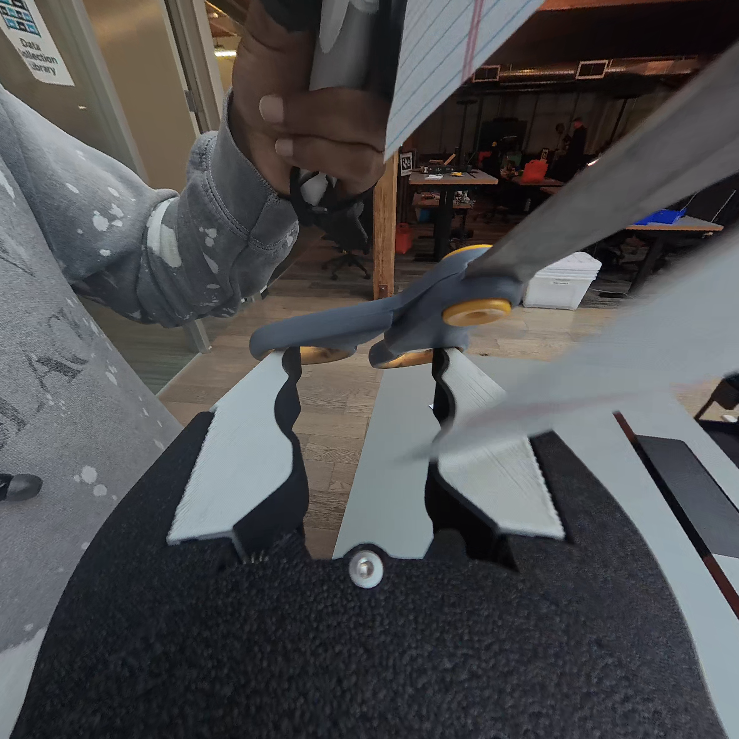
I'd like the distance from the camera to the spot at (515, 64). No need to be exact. 492 centimetres
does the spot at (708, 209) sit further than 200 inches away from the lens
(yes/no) no
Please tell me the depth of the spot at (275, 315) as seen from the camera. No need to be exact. 291 centimetres
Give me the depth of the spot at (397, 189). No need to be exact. 438 centimetres
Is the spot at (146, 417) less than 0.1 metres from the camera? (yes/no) no
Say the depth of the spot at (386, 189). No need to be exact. 247 centimetres
